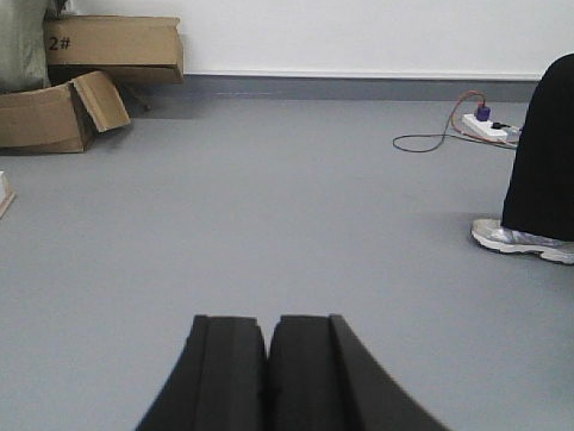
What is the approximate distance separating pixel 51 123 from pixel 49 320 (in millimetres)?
900

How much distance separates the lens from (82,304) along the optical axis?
1.46 metres

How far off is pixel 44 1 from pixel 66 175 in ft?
2.17

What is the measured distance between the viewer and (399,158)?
218.8cm

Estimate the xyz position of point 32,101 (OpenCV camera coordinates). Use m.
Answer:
(-0.863, -0.387, 1.980)

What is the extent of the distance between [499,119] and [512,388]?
1.51 meters

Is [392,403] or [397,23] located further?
[397,23]

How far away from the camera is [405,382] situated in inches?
50.60

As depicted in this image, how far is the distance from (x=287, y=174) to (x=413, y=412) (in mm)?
1972

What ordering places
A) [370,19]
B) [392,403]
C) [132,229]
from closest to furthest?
1. [392,403]
2. [132,229]
3. [370,19]

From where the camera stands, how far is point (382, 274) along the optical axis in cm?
160.9

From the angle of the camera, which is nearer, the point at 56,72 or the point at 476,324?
the point at 476,324

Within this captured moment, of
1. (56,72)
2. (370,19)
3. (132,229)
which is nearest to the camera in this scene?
(132,229)

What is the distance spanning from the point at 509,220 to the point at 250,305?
2.506ft

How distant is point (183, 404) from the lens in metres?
0.10

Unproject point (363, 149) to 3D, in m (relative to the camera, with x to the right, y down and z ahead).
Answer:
(0.291, -0.252, 2.245)

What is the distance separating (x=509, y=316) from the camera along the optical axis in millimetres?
1489

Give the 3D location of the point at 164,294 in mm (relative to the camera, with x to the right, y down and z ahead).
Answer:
(-311, 202, 1503)

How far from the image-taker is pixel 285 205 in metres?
1.89

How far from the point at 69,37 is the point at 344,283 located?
144.4 cm

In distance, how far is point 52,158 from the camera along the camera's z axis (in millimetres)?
2106

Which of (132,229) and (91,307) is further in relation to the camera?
(132,229)

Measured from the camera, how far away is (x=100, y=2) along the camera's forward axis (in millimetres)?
2412
